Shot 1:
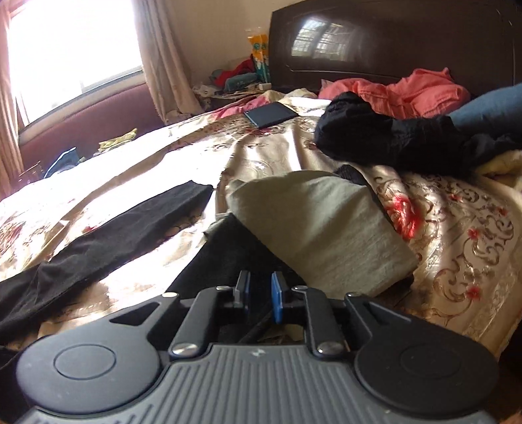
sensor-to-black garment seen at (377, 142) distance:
16.9 in
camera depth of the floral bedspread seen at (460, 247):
10.2 in
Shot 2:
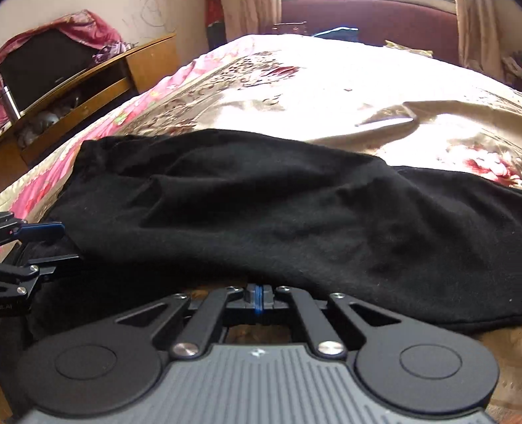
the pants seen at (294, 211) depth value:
7.8 in
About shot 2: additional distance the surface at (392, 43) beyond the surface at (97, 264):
41.1 in
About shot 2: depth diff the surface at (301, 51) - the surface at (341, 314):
22.9 in
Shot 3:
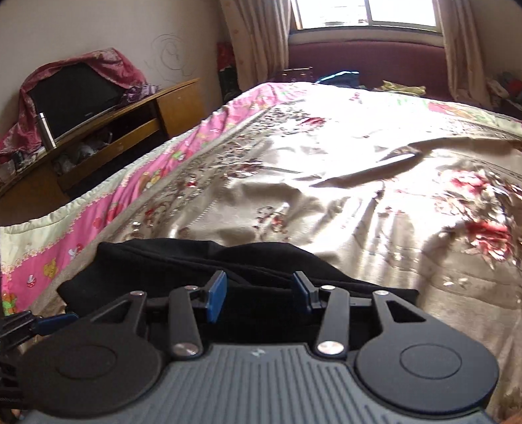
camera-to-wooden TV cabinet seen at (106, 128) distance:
40.8 in
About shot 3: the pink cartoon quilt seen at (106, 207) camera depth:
20.2 in
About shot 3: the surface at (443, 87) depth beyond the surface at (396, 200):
39.7 in
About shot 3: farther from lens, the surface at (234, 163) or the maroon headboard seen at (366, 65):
the maroon headboard seen at (366, 65)
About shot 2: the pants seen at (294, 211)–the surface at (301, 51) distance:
27.4 in
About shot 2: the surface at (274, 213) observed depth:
7.9 in
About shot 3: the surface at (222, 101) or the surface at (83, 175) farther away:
the surface at (222, 101)
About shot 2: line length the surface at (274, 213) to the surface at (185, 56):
86.5 in
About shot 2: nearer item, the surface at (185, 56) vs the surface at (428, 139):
the surface at (428, 139)
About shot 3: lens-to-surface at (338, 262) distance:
11.1 in
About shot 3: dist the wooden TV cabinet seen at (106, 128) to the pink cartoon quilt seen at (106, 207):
31.3 in
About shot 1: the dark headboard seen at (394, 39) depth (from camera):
24.9 in
